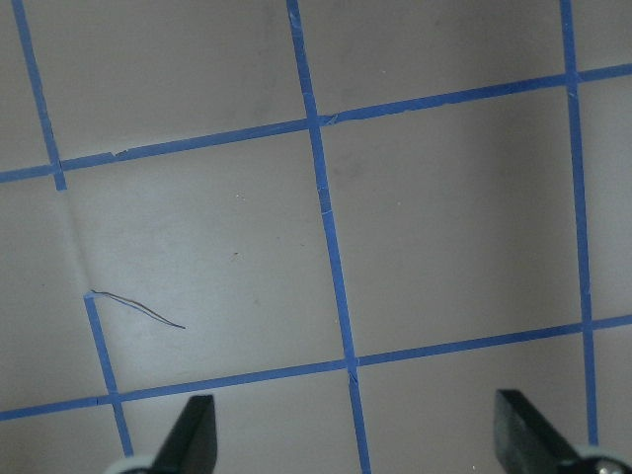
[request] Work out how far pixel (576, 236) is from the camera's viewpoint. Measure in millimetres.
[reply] I'd estimate 443mm.
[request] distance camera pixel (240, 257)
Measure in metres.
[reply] About 0.448m.
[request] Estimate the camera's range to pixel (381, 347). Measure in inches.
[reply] It's 18.3in away.
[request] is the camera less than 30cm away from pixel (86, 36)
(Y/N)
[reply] N
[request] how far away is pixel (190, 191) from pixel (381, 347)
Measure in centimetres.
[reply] Straight line: 24.4cm.
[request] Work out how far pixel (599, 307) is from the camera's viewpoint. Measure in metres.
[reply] 0.456m, roughly.
